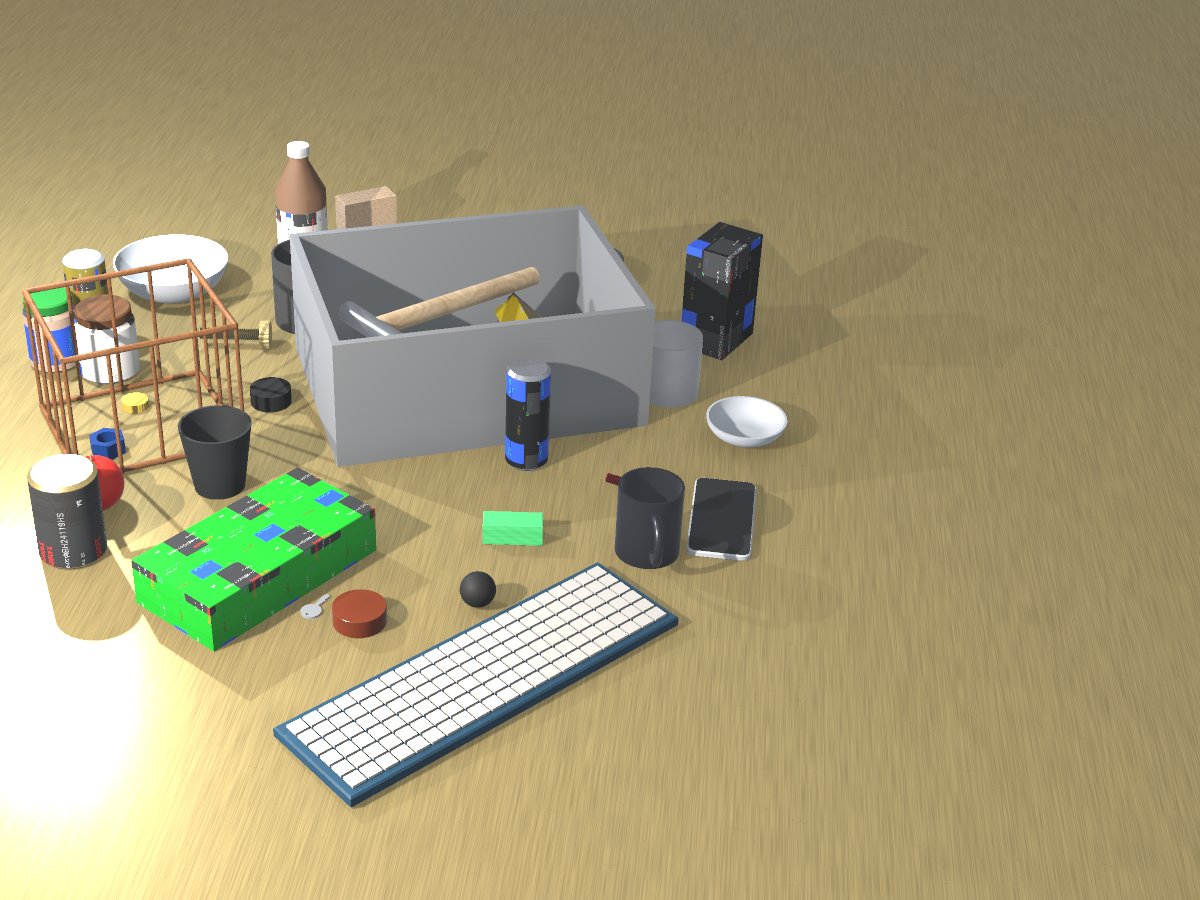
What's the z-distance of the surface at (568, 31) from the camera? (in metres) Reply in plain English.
Roughly 3.48 metres from the viewpoint.
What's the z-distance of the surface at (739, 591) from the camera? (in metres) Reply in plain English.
Roughly 1.99 metres from the viewpoint.
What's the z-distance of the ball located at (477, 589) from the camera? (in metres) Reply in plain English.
Roughly 1.92 metres from the viewpoint.
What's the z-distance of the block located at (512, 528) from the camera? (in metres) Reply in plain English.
Roughly 2.04 metres from the viewpoint.
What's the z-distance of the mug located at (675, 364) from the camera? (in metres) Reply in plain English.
Roughly 2.28 metres from the viewpoint.
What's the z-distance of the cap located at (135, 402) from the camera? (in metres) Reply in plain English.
Roughly 2.25 metres from the viewpoint.
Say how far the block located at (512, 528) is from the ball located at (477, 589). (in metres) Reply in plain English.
About 0.13 metres apart.
